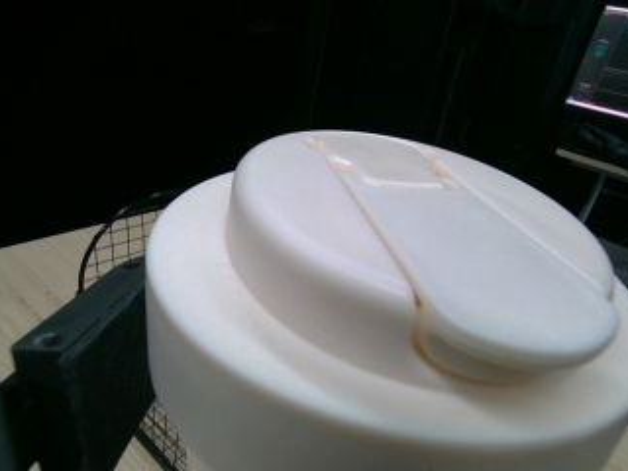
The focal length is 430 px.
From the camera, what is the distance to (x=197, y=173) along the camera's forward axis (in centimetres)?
139.9

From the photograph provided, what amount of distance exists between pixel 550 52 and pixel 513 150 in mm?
334

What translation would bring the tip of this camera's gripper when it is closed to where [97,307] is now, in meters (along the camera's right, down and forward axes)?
(-0.049, 0.005, -0.042)

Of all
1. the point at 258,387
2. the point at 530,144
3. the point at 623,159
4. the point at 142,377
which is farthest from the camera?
the point at 530,144

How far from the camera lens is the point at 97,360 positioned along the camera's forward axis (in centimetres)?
6.5

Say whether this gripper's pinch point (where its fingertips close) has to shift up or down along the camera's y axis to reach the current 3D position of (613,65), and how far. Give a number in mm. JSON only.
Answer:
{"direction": "up", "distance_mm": 622}

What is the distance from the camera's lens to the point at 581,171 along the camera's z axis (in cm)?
165.3

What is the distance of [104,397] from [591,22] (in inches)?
73.89

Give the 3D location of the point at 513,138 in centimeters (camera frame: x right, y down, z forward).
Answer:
(71.6, -35.0, 149.8)

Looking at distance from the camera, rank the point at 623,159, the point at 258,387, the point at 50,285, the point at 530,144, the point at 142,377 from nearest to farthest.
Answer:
the point at 258,387
the point at 142,377
the point at 50,285
the point at 623,159
the point at 530,144

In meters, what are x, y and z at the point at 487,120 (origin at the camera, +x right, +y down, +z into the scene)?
(0.674, -0.446, 1.621)

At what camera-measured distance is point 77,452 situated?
6.2 centimetres

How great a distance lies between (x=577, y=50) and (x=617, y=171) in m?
0.52

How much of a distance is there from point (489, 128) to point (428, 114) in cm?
25.4

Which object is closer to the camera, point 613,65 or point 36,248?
point 36,248

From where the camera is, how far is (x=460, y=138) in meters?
1.86

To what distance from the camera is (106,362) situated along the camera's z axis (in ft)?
0.22

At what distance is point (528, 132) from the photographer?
144.4 cm

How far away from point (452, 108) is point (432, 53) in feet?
1.27

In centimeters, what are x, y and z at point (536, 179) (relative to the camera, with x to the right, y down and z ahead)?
(85.9, -21.6, 160.3)

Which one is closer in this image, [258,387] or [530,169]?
[258,387]

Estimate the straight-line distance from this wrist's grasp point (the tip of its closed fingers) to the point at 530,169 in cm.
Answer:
165.6

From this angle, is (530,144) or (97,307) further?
(530,144)

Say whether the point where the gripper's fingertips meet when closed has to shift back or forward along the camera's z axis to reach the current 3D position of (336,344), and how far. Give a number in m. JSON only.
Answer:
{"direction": "back", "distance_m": 0.058}

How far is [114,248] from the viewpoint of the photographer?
1.889 ft

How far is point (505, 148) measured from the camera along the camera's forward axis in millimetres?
1540

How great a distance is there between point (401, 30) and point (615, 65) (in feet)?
2.58
